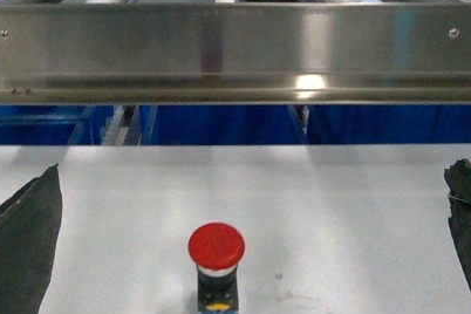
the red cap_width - 3.7 centimetres
